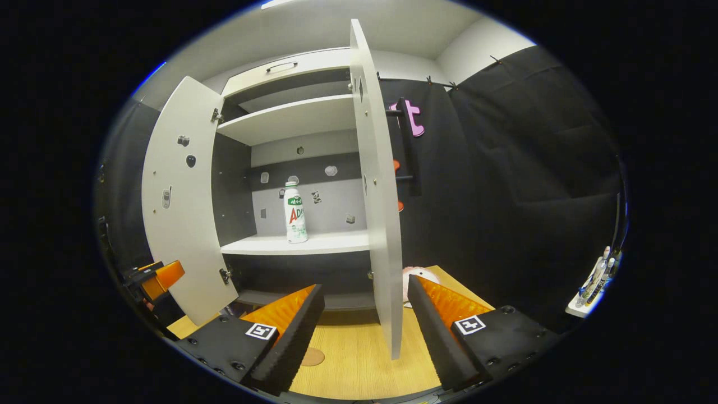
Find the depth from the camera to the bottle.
around 20.7 inches
